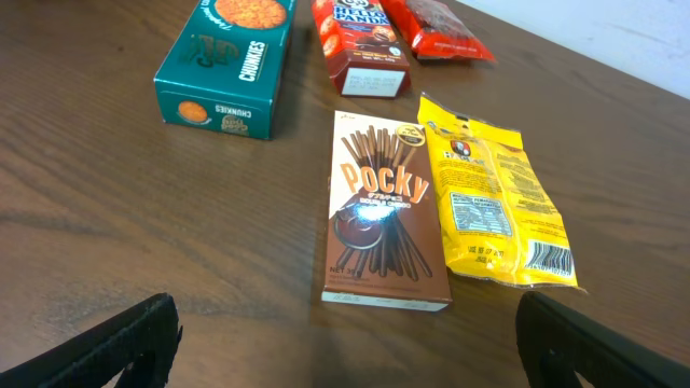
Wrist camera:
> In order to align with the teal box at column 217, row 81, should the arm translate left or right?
left
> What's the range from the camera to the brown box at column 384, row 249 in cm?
21.5 centimetres
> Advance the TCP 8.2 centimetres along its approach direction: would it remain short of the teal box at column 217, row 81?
yes
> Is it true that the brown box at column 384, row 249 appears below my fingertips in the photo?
no
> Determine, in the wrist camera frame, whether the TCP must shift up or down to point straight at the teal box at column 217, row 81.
up
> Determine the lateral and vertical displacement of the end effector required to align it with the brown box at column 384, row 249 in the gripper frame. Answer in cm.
right 2.5 centimetres / down 5.0 centimetres
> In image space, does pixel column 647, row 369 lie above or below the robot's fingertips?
below
